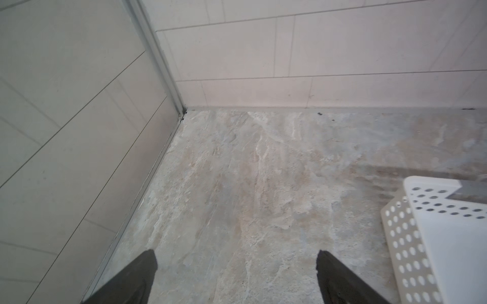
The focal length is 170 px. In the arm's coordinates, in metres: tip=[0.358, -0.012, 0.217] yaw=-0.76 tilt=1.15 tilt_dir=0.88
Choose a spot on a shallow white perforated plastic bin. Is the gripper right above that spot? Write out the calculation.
Shallow white perforated plastic bin: at (435, 227)
Spot straight below the gripper: (256, 285)
Offset right in the picture ≈ 0.285 m
Offset up in the picture ≈ 0.065 m
Picture right, in the arm's axes = (cos(yaw), sin(yaw)) = (cos(-0.76), sin(-0.76)) = (0.725, -0.689)
Picture up, in the arm's axes = (-sin(yaw), cos(yaw)) = (0.689, 0.725)
Move = offset right * picture right + offset up * picture up = 0.285 * (0.725, -0.689) + 0.065 * (0.689, 0.725) = (0.251, -0.149) m
New position = tip + move = (0.358, -0.012) + (0.251, -0.149) = (0.609, -0.161) m
Length of the move = sqrt(0.251^2 + (-0.149)^2) = 0.292 m
Lined up (within 0.02 m)? 0.292 >= 0.02, so no
